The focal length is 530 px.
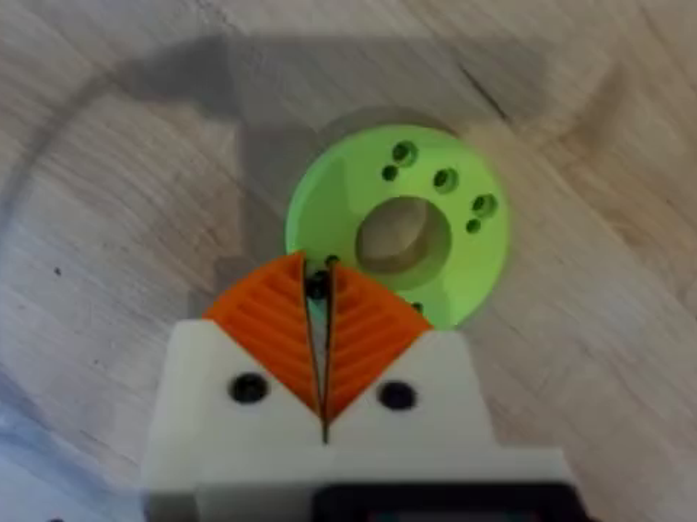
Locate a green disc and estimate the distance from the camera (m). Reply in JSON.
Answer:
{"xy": [401, 225], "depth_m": 0.219}

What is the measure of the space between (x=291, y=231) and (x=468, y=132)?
3.24 inches

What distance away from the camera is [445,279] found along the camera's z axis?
213mm

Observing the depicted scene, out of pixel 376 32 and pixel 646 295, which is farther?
pixel 646 295

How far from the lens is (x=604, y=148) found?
0.23 meters

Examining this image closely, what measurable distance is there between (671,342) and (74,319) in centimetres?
27.2

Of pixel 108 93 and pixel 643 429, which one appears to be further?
pixel 643 429

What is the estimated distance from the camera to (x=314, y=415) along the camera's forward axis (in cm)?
13.3

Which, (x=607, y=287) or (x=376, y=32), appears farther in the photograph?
(x=607, y=287)

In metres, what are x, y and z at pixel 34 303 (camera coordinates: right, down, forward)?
(-0.124, 0.017, 0.202)

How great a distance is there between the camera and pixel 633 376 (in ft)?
0.88

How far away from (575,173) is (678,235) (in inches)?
2.43

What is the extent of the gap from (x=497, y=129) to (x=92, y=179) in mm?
160

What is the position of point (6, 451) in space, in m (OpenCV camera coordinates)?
(-0.145, 0.081, 0.217)

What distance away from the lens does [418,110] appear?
0.21 meters

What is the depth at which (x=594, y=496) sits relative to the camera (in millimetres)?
287

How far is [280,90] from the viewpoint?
198 millimetres

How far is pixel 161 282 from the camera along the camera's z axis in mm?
210
